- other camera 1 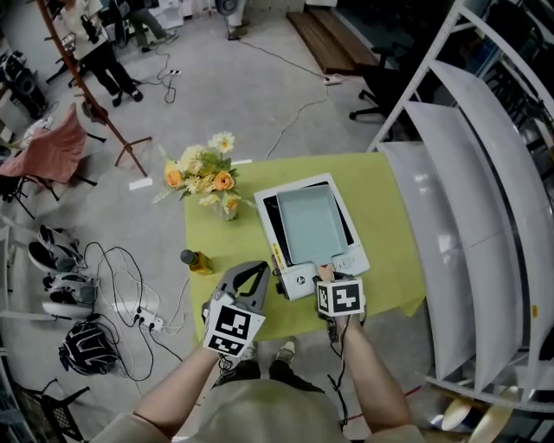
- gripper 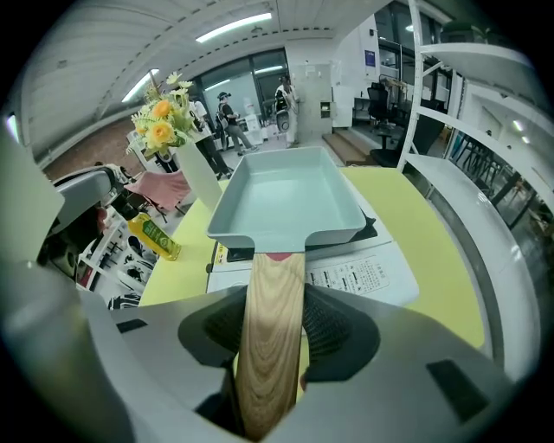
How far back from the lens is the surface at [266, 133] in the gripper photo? 333 centimetres.
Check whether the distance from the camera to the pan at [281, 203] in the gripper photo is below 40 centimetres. Yes.
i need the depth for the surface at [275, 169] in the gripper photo 22 centimetres.
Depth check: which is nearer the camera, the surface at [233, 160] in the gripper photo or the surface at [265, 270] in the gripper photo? The surface at [265, 270] in the gripper photo.
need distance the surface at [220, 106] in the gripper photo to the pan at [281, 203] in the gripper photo 316 centimetres.
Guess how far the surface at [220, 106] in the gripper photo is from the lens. 202 centimetres.
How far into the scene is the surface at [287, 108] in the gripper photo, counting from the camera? 218 centimetres.
